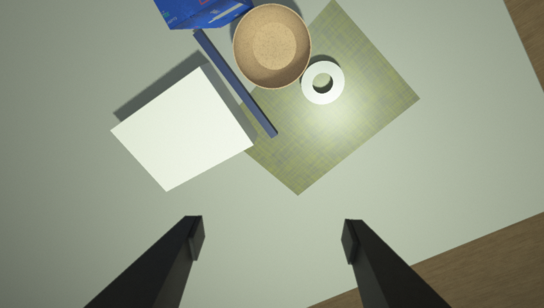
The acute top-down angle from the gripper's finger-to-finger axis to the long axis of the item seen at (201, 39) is 53°.
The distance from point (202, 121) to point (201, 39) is 0.12 metres.
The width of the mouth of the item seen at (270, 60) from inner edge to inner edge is 0.11 metres.
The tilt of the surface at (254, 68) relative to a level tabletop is 60°.
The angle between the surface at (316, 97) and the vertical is 90°.
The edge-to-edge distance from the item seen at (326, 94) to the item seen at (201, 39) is 0.08 metres.
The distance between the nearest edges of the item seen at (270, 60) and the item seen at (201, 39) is 0.03 metres.
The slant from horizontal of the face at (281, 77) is 63°.
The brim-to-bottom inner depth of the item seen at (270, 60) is 0.04 metres.
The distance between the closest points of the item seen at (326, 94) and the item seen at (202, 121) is 0.11 metres.
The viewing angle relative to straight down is 28°.
